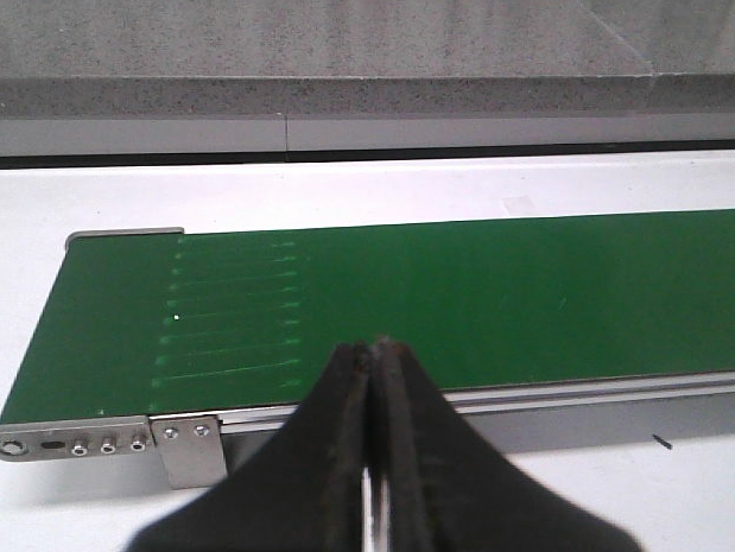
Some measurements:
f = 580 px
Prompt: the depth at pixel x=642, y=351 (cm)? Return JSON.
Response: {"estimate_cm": 35}

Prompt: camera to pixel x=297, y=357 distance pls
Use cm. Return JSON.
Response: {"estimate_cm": 34}

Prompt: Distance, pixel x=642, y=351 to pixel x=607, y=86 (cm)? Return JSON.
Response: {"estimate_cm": 34}

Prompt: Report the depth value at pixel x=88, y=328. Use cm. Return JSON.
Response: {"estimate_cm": 35}

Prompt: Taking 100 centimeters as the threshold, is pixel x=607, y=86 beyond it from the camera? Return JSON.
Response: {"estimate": false}

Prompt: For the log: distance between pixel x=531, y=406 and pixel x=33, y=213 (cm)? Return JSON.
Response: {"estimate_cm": 46}

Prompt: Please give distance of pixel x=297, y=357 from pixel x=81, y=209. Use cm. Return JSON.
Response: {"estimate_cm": 31}

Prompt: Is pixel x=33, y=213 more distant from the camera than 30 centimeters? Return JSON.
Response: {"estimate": true}

